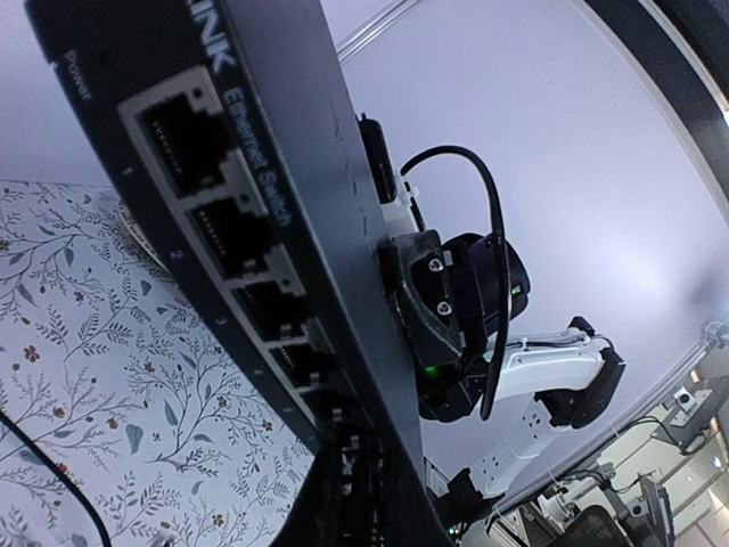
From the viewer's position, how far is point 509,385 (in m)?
0.340

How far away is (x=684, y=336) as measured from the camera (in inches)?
27.09

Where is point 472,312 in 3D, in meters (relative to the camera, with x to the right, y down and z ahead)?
(0.058, 0.023, 0.197)

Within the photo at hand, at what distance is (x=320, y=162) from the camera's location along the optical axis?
0.217ft

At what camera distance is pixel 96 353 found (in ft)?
1.082

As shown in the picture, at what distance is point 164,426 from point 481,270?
0.340 metres

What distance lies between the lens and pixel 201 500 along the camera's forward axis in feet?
1.024

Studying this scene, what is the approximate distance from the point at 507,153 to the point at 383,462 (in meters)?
0.748

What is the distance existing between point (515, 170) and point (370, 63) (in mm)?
369

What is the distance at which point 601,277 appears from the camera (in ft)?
2.337

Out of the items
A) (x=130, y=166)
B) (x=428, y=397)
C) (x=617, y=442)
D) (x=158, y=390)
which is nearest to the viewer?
(x=130, y=166)

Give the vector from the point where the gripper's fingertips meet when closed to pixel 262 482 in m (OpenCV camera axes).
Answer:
(-0.116, 0.200, 0.306)

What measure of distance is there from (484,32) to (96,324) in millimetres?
852

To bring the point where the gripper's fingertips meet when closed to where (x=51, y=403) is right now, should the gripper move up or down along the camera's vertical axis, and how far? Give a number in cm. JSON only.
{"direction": "down", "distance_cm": 6.5}

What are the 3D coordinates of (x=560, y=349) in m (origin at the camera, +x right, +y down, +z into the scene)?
(0.211, 0.085, 0.367)

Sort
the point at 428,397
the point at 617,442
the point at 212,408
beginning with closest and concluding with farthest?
the point at 428,397, the point at 212,408, the point at 617,442

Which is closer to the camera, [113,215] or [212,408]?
[212,408]

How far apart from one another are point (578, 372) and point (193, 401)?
0.438 metres

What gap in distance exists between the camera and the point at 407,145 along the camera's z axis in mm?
742

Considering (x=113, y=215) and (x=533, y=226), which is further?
(x=533, y=226)

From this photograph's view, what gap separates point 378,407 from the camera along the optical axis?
80 millimetres

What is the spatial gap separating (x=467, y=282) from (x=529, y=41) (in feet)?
2.450

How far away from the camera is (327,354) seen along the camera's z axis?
0.230 ft

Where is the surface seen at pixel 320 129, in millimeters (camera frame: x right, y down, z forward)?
(-8, -27, 73)

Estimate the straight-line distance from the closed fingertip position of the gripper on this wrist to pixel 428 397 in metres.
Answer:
0.210

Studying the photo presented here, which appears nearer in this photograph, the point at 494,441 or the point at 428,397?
the point at 428,397

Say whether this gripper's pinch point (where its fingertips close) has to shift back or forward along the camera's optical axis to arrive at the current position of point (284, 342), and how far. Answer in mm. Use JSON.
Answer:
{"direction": "back", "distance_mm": 27}
